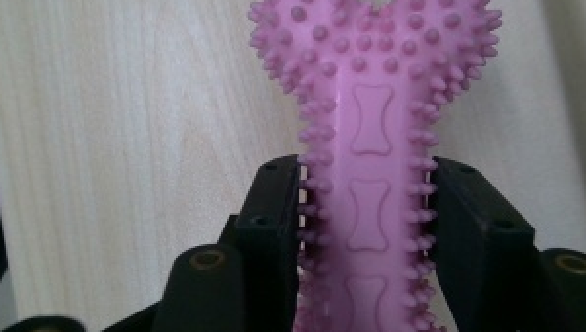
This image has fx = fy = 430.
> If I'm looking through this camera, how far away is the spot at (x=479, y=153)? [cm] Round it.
I'd estimate 13 centimeters.
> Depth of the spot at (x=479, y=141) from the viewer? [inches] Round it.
The camera is 5 inches from the spot at (x=479, y=141).
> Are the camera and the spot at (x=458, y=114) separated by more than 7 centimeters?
Yes
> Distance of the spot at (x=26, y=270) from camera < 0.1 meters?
No
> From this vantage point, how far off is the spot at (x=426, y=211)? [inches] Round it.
Approximately 3 inches.
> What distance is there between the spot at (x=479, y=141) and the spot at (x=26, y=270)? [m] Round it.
Somewhere around 0.15 meters.
